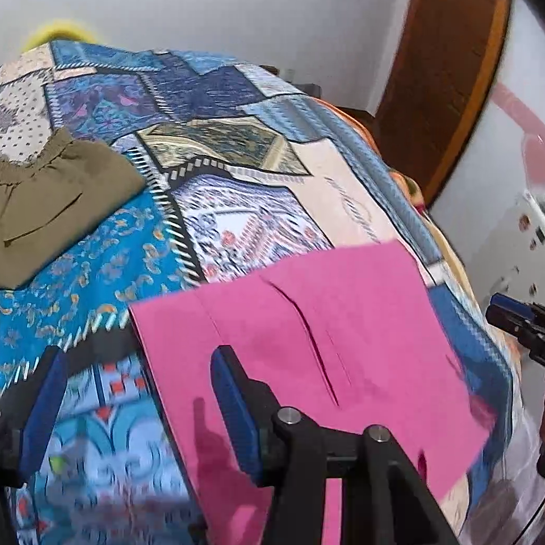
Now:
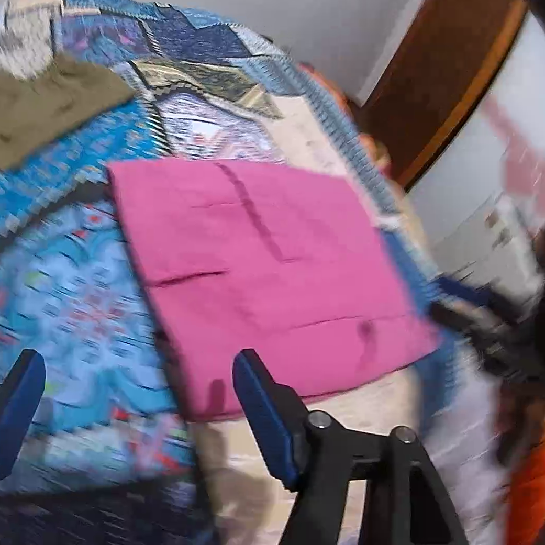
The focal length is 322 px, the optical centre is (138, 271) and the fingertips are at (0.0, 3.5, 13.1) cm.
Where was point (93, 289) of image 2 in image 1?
[125, 482]
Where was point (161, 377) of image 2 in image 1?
out of view
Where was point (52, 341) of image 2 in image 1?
[84, 539]
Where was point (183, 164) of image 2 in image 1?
[220, 291]
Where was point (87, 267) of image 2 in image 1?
[115, 458]
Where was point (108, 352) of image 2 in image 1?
out of view
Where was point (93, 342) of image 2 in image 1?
[128, 542]
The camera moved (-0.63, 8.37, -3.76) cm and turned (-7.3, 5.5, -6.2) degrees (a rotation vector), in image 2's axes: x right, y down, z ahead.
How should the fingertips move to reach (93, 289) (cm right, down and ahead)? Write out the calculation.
In image 1: (125, 482)
Lens distortion: too large to triangulate
Estimated depth ≈ 20.1 cm
Right of the camera = (x − centre x) × depth / focal length = (93 − 138) × 20.1 / 322 = -2.8 cm
Down from the camera = (y − centre y) × depth / focal length = (289 − 271) × 20.1 / 322 = 1.1 cm
From the fingertips = (right, down, depth) − fingertips = (-2.8, 1.1, 20.1) − (0.0, 3.5, 13.1) = (-2.8, -2.4, 7.0) cm
Between the fingers? no
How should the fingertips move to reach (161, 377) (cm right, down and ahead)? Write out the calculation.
In image 1: out of view, so can't triangulate
Estimated depth ≈ 16.4 cm
Right of the camera ≈ 1.2 cm
Down from the camera ≈ 5.6 cm
From the fingertips = (right, down, depth) − fingertips = (1.2, 5.6, 16.4) − (0.0, 3.5, 13.1) = (1.2, 2.1, 3.3) cm
Between the fingers? no
